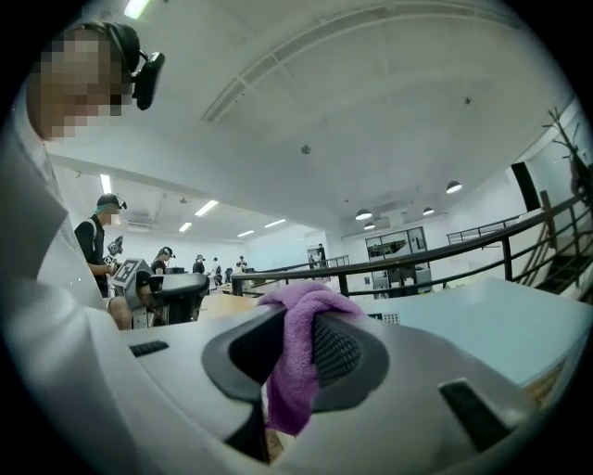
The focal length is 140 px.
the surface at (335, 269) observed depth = 107.6 cm.
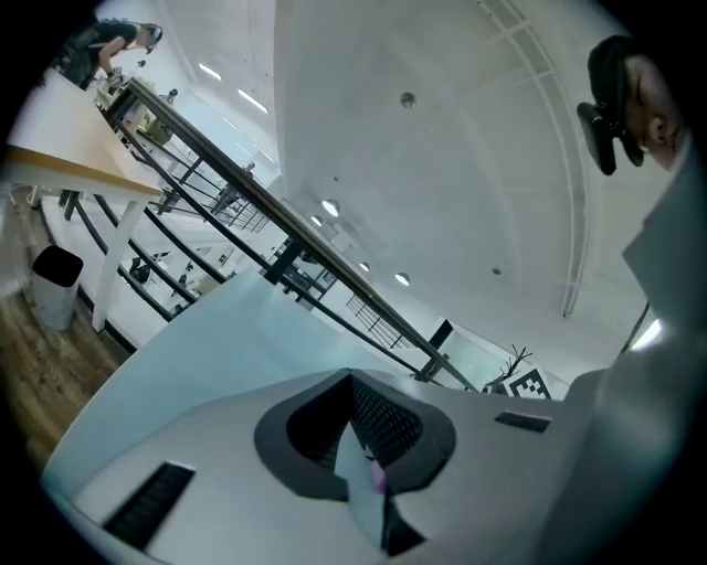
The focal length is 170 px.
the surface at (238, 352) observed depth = 22.7 cm.
